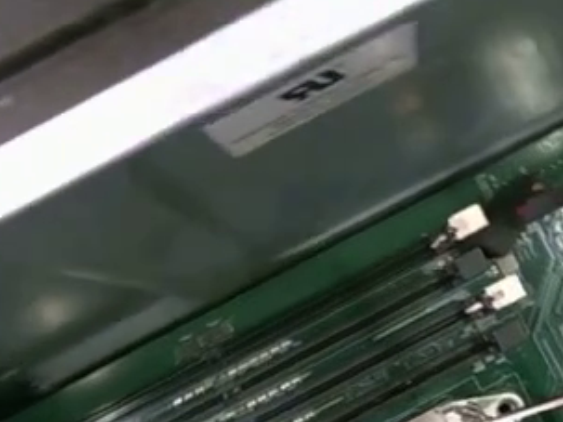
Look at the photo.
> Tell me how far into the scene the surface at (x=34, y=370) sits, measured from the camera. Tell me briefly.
The camera is separated from the surface at (x=34, y=370) by 8.1 in.
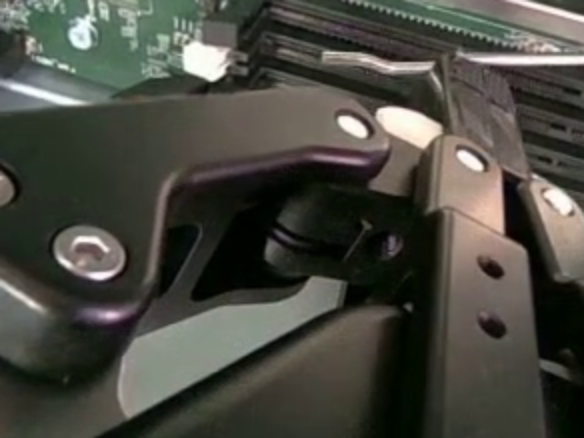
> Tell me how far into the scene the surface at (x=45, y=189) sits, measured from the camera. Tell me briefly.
The camera is separated from the surface at (x=45, y=189) by 3.2 in.
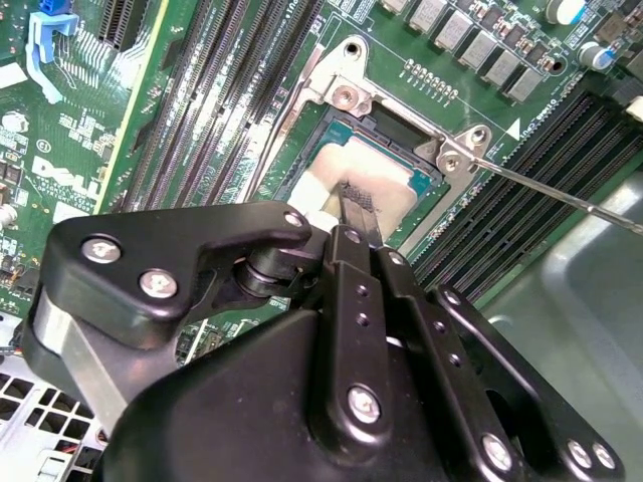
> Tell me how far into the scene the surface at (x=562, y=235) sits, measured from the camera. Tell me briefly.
The camera is separated from the surface at (x=562, y=235) by 6.8 in.
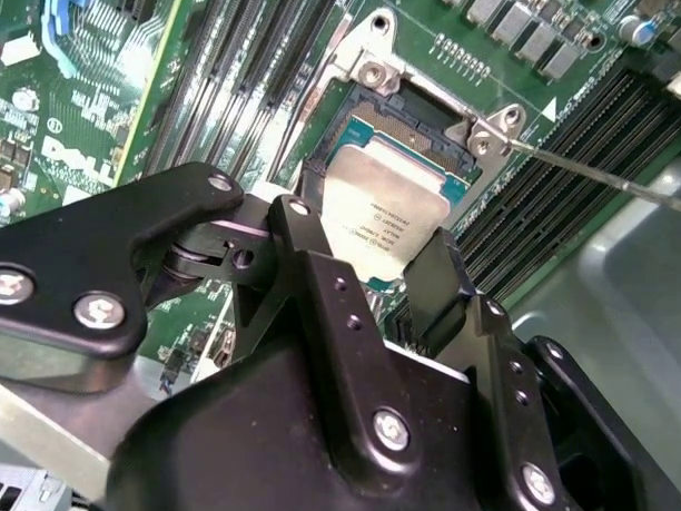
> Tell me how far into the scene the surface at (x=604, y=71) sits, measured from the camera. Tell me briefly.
The camera is separated from the surface at (x=604, y=71) by 5.7 in.
